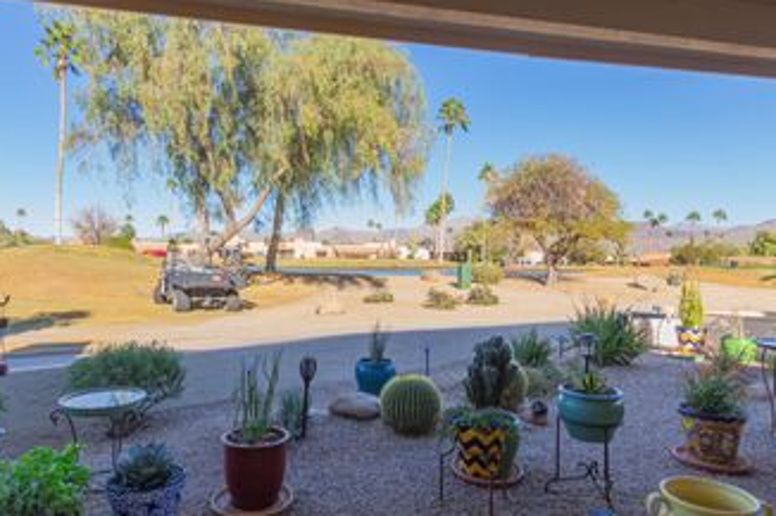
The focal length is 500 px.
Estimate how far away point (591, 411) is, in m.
2.529
